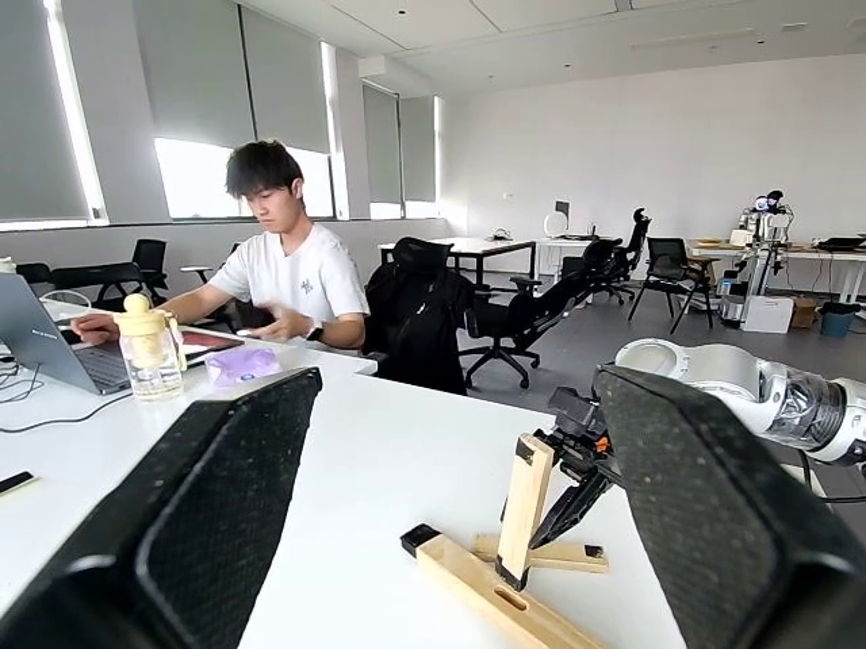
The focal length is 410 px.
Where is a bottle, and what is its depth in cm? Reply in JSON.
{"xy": [152, 348], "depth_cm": 69.6}
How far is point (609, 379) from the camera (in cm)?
9.1
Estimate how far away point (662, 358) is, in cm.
34.5
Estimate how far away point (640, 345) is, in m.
0.357
